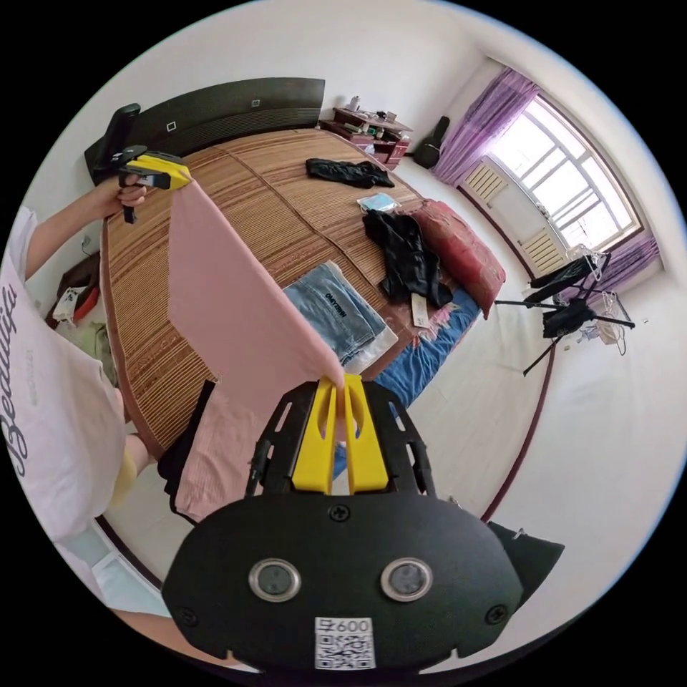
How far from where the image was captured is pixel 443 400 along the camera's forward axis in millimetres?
1280

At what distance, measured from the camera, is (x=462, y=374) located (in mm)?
1341
